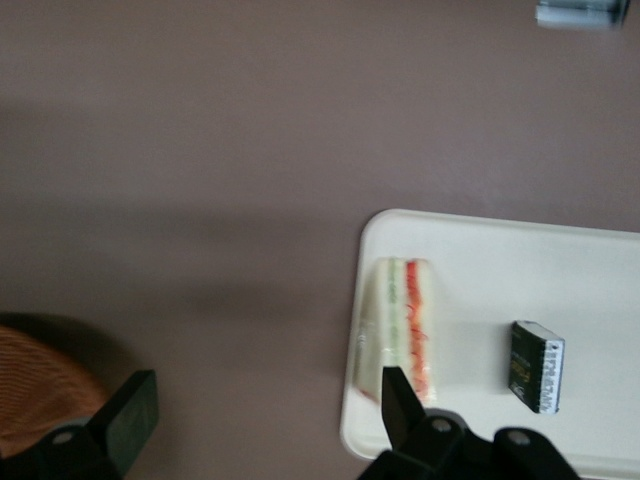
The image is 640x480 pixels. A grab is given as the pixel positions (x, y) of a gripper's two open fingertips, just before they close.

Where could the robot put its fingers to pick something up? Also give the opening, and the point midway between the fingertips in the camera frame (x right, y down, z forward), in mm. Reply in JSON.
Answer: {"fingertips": [[519, 406], [550, 323]], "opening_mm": 87, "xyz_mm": [204, 116, 371]}

